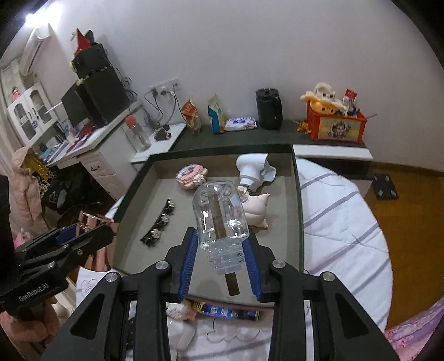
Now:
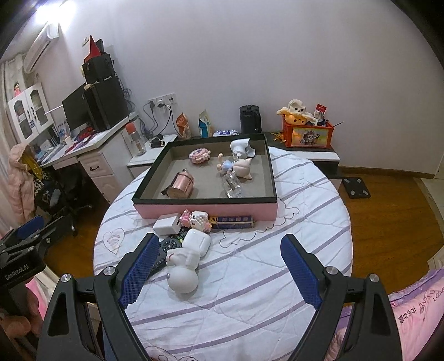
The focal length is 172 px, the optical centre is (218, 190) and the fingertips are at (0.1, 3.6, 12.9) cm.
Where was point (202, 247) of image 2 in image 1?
[180, 344]
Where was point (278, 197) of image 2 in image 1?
[305, 269]
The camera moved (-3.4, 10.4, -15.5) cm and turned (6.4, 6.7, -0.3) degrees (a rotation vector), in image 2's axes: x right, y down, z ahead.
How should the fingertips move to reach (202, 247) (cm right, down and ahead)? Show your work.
Match in image 1: (180, 344)
Lens distortion: too large to triangulate
Depth ≈ 26.6 cm
Right of the camera ≈ -2.6 cm
Down from the camera ≈ 9.2 cm
Offset = (right, down, depth) - fingertips = (-2.6, 9.2, 26.6) - (0.1, 3.6, 12.9) = (-2.7, 5.6, 13.7) cm
Between the fingers? no
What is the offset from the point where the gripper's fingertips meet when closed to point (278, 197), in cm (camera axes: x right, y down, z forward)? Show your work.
Match in image 1: (305, 269)
Lens distortion: too large to triangulate
Depth ≈ 33.6 cm
Right of the camera ≈ 12.2 cm
Down from the camera ≈ 1.4 cm
Offset = (right, down, depth) - fingertips = (12.2, 1.4, 33.6) - (0.1, 3.6, 12.9) = (12.1, -2.2, 20.7) cm
Between the fingers? no
